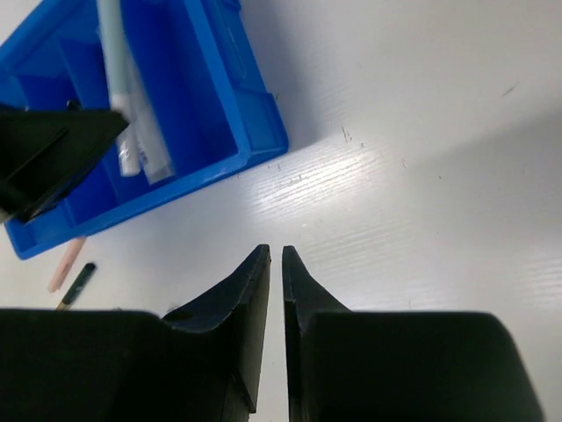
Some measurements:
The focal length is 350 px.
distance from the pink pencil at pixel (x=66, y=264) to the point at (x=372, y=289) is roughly 18 inches
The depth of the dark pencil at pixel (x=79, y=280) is 19 inches.
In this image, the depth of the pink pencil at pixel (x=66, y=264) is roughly 20 inches.
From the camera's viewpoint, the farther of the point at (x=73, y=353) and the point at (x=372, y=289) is the point at (x=372, y=289).
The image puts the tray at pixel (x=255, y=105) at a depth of 11 inches.
